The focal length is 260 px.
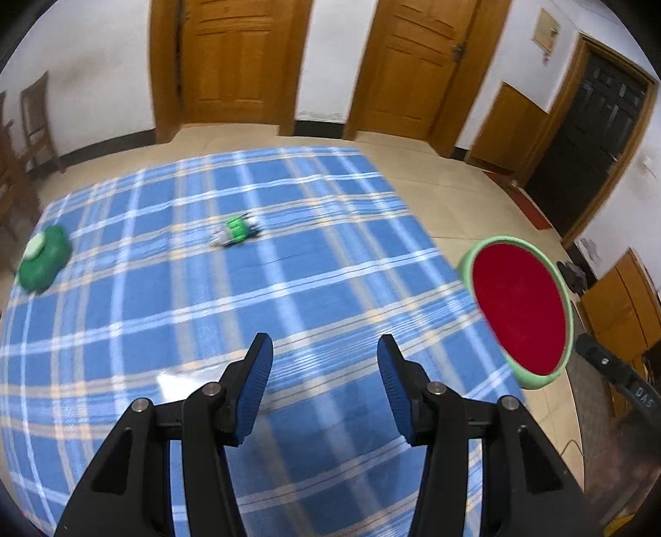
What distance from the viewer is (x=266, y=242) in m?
0.243

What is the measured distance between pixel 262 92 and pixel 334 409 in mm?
1958

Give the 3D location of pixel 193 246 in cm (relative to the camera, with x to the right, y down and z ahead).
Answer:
(-13.3, -2.2, 22.4)

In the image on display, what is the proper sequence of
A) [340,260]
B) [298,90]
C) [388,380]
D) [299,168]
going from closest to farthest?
[388,380] → [340,260] → [299,168] → [298,90]

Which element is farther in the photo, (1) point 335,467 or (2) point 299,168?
(2) point 299,168

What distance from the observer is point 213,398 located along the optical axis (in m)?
0.068

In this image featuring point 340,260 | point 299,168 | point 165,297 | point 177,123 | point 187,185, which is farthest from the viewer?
point 177,123

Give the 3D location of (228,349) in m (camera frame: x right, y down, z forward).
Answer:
(-0.076, 0.060, 0.173)

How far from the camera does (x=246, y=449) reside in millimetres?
132

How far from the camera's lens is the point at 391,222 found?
0.968 feet

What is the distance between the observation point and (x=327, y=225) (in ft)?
0.885

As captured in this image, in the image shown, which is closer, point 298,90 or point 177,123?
point 298,90

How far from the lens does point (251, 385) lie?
3.31 inches

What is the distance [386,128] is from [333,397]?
2201 millimetres

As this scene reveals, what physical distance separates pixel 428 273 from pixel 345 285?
0.093m

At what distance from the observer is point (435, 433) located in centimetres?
5.7

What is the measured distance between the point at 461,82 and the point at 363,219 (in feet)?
7.009

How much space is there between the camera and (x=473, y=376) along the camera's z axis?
18.8 cm

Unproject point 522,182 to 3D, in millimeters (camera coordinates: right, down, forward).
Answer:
(2046, -925, 2068)

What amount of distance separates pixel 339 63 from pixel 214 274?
165.0cm

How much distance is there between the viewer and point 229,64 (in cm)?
127.8

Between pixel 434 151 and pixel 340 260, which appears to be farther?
pixel 434 151

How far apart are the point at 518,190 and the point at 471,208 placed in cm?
120.7
